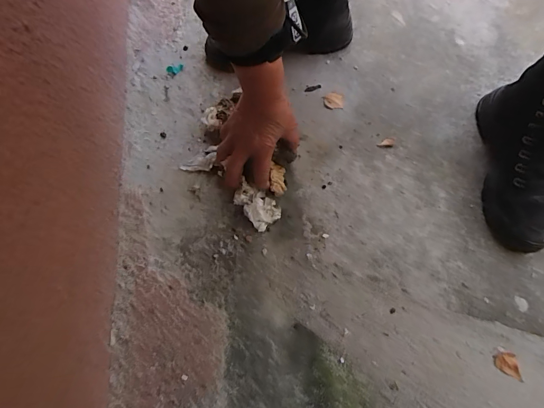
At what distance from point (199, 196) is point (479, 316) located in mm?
413

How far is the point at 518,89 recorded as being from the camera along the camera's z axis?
0.491m

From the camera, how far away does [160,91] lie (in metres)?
0.583

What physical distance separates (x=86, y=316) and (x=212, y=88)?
399mm

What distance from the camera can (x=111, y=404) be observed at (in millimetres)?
406

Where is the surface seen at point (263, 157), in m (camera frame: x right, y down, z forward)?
(-0.012, -0.062, 0.481)

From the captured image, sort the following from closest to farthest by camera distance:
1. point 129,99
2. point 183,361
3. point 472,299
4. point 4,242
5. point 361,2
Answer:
point 4,242 → point 183,361 → point 472,299 → point 129,99 → point 361,2

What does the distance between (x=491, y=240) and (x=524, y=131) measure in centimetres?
15.0

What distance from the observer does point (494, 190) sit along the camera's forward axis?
1.679 ft

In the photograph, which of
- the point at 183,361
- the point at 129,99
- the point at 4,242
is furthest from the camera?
the point at 129,99

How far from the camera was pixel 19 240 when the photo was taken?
10.98 inches

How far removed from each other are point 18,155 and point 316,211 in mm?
370

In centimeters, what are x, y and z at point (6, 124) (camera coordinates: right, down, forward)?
(-21.6, -6.5, 27.8)

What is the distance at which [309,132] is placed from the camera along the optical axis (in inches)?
22.79

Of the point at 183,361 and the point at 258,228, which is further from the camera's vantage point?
the point at 258,228

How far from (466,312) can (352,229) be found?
0.178 metres

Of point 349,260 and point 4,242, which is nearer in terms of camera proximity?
point 4,242

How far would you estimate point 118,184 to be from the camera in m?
0.496

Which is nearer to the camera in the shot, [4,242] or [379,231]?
[4,242]

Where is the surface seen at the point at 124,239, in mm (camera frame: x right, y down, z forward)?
(-203, 48, 477)

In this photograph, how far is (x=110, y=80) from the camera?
509 millimetres

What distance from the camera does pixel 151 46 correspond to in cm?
61.0

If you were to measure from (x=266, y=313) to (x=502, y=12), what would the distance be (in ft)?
2.222
